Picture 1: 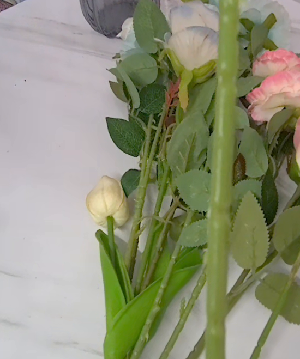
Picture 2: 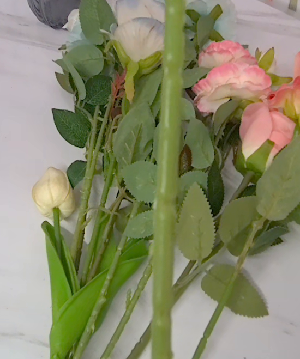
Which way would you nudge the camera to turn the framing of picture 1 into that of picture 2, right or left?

right

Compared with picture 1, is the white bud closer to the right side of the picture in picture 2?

no

